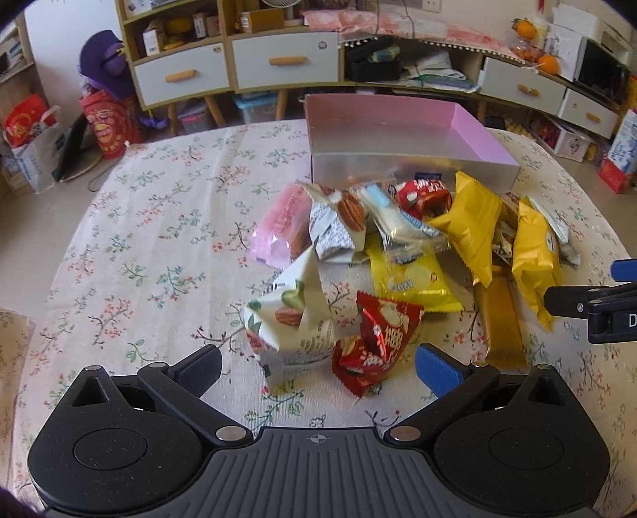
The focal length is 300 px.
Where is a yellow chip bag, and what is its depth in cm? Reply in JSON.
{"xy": [536, 249], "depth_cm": 20.0}
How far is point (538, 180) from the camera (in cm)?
34.2
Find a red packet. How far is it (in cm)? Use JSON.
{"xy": [361, 360], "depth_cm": 17.3}
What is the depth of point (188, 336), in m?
0.215
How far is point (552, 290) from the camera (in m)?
0.144
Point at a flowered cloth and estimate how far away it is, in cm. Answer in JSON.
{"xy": [155, 277], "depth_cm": 25.1}
